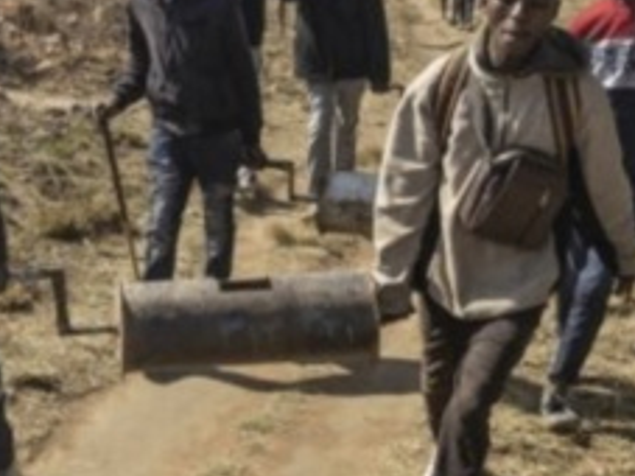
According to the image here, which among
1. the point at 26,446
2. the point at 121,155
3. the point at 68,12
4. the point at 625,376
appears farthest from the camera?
the point at 68,12

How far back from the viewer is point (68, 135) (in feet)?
38.0

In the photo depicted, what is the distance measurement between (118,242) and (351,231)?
184 cm

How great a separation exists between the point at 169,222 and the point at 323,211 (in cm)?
135

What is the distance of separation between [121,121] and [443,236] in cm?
849

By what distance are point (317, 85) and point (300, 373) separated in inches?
92.3

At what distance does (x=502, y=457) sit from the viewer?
5.81 metres

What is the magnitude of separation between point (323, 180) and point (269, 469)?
3.09 metres

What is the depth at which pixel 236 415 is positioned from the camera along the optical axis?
628 centimetres

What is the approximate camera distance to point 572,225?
15.7 feet

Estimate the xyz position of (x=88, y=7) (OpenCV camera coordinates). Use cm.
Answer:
(-297, -300, 1830)

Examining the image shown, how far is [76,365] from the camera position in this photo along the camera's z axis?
6.76 m

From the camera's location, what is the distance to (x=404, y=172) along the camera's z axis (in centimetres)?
455

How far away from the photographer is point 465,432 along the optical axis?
4305 millimetres

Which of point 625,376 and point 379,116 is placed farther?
point 379,116

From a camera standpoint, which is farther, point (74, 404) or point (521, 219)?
point (74, 404)

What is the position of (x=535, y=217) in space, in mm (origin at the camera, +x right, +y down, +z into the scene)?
(650, -64, 4367)

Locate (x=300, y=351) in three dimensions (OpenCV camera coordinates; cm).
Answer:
(-6, 42, 533)

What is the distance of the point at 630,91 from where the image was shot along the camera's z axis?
6.19 metres

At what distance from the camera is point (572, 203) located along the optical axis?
15.2 feet

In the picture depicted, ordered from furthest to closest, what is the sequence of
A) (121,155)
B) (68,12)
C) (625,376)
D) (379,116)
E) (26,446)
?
1. (68,12)
2. (379,116)
3. (121,155)
4. (625,376)
5. (26,446)

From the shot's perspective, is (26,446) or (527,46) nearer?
(527,46)

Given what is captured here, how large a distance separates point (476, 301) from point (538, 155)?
49 cm
